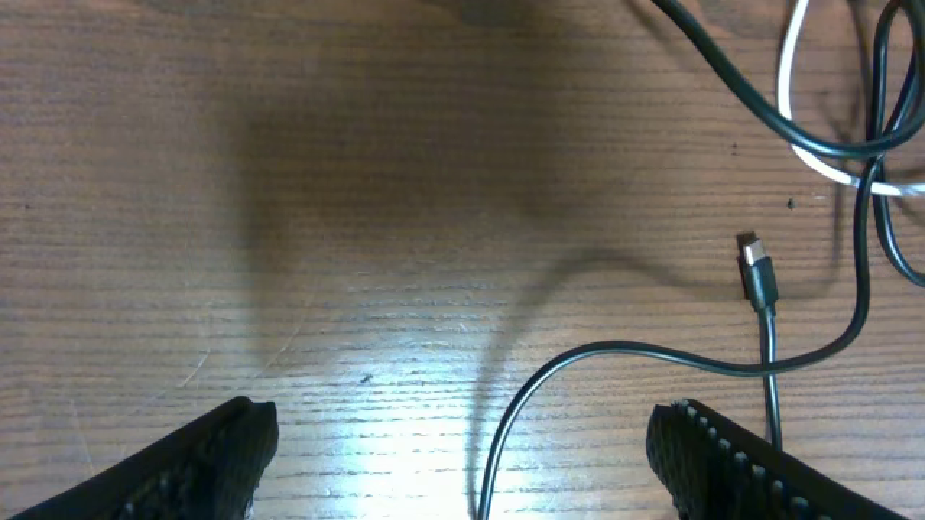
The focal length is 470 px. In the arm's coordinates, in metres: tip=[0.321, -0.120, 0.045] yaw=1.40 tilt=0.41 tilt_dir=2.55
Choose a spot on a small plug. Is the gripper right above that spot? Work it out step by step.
Small plug: at (756, 266)
Spot straight below the gripper: (432, 351)
Error right in the image ≈ 0.109 m
Error up in the image ≈ 0.027 m
Image right, in the arm's axes = (cos(yaw), sin(yaw)) = (cos(1.40), sin(1.40)) = (0.170, 0.985)
Image up, in the arm's axes = (-sin(yaw), cos(yaw)) = (-0.985, 0.170)
Move = error right · image right + error up · image up = 0.109 · (0.170, 0.985) + 0.027 · (-0.985, 0.170) = (-0.008, 0.112) m
Goal = tip + move = (0.321, -0.120) + (-0.008, 0.112) = (0.313, -0.008) m
Length of the move = √((-0.008)² + 0.112²) = 0.112 m
Lined up (within 0.02 m)? 0.112 ≥ 0.02, so no
